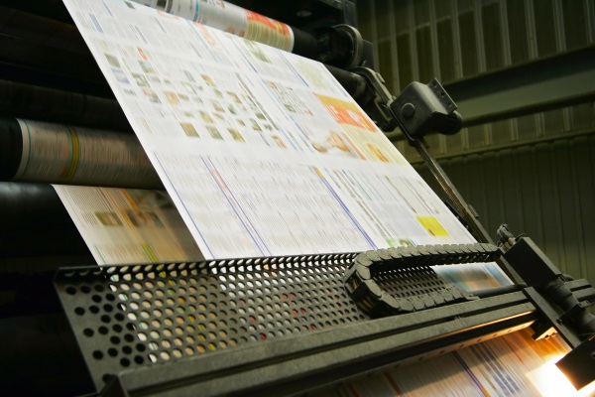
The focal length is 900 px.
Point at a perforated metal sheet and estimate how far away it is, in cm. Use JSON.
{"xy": [198, 307], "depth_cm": 246.8}
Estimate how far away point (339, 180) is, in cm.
343.3
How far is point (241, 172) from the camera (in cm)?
303.0
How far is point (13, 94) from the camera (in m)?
3.195
